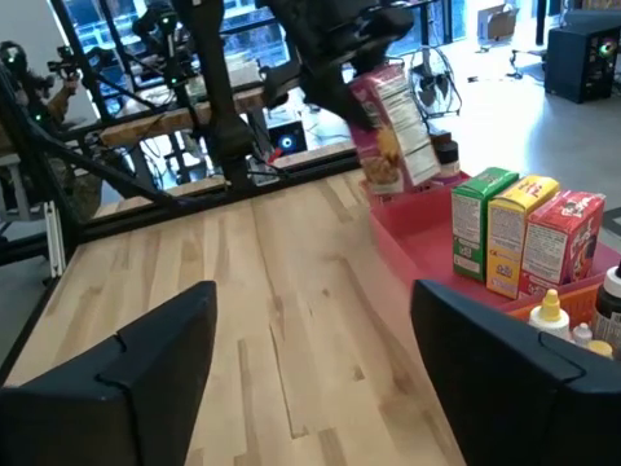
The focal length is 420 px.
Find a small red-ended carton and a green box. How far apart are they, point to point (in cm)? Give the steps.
Small red-ended carton: pixel (566, 221), depth: about 39.0 cm
Green box: pixel (485, 185), depth: about 47.4 cm
Offset in the image plane: about 5.5 cm
Depth offset = 47.4 - 39.0 = 8.4 cm
Distance = sqrt(offset in the image plane^2 + depth offset^2) = sqrt(5.5^2 + 8.4^2) = 10.0 cm
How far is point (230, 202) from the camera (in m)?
0.894
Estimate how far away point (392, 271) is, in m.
0.581
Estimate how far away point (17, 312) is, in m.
2.295
